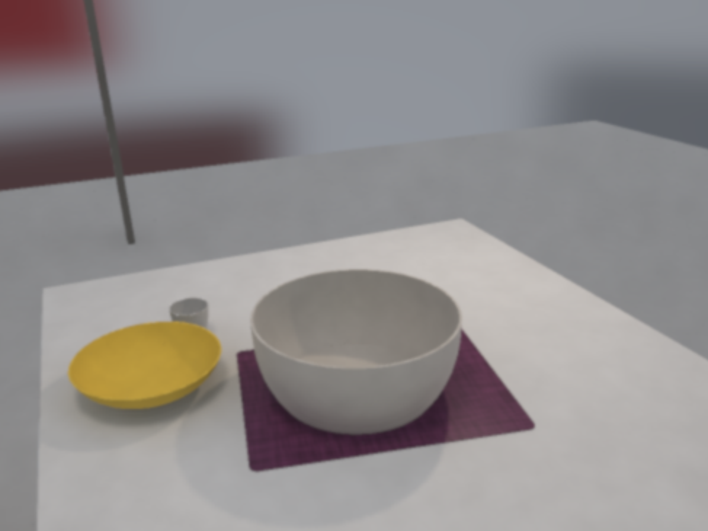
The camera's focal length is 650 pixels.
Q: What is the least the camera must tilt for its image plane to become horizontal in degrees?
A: 66°
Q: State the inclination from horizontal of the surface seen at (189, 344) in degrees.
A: 45°
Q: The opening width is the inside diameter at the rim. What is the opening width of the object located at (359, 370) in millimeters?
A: 251 mm
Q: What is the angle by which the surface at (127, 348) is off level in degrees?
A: 43°
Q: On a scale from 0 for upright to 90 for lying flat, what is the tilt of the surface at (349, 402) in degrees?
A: 9°
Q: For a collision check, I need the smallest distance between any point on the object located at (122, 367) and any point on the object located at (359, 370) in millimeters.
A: 52 mm
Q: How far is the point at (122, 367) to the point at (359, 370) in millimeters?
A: 375 mm
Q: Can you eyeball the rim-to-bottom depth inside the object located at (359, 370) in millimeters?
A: 105 mm
